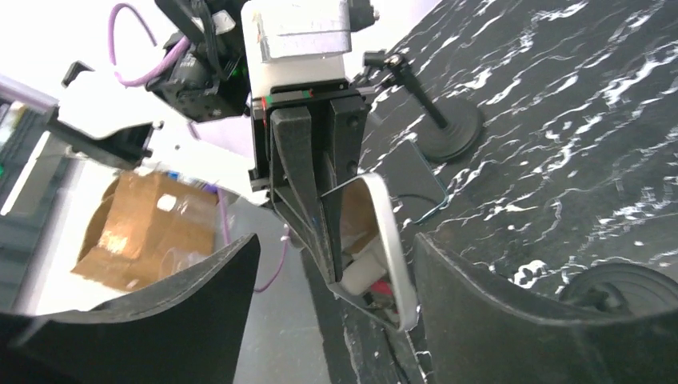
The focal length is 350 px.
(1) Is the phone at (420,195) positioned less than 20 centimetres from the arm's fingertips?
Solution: no
